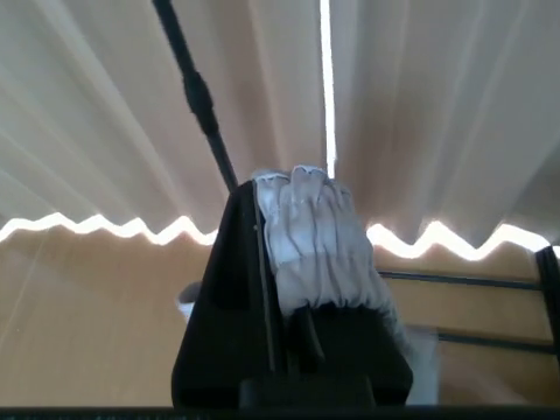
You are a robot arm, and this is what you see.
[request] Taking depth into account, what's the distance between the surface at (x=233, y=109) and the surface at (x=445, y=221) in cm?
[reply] Approx. 66.2cm.
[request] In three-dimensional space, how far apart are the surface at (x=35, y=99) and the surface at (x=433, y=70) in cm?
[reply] Approx. 80.0cm.
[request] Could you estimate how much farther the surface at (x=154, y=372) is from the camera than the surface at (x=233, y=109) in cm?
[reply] Approx. 33.6cm.
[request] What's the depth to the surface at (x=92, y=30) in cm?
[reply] Approx. 60.8cm.
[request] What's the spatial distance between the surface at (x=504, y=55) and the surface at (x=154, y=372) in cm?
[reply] Approx. 115.1cm.
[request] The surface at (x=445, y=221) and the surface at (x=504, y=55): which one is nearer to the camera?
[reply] The surface at (x=504, y=55).
